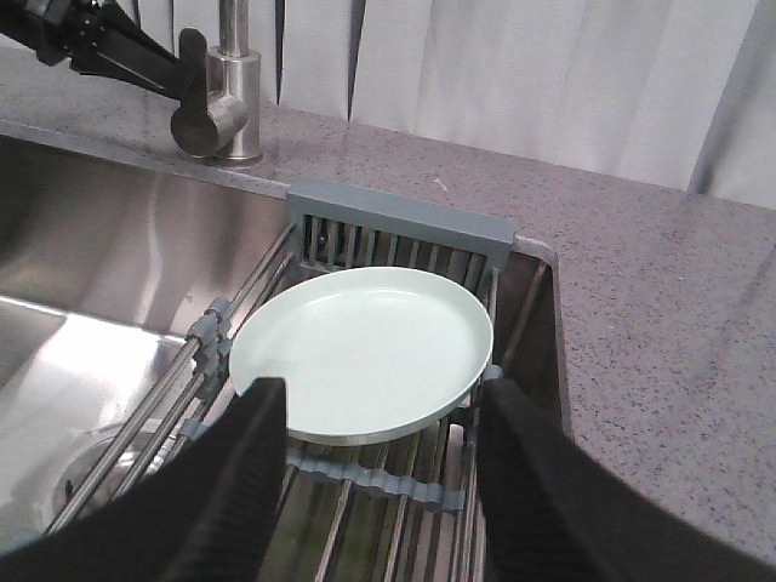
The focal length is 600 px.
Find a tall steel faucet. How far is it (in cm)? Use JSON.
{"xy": [214, 121], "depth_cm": 46.9}
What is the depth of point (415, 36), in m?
0.60
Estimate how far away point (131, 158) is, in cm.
53.7
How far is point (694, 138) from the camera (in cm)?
60.4
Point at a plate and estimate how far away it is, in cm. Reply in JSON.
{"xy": [378, 348], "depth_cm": 43.8}
